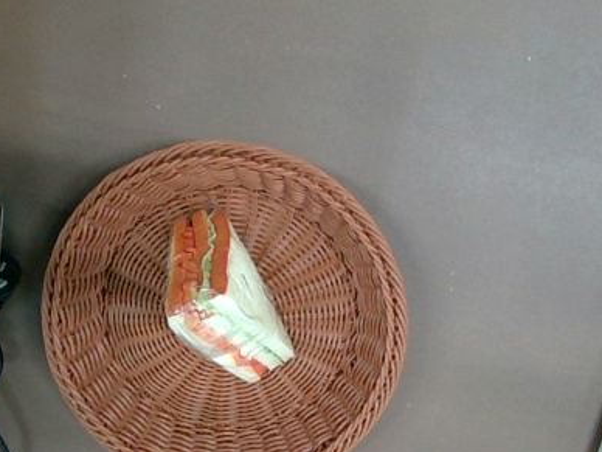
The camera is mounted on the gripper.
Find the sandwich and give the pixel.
(x=225, y=302)
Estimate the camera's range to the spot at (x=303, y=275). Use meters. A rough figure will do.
approximately 0.51 m
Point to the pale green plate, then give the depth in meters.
can't see any pale green plate
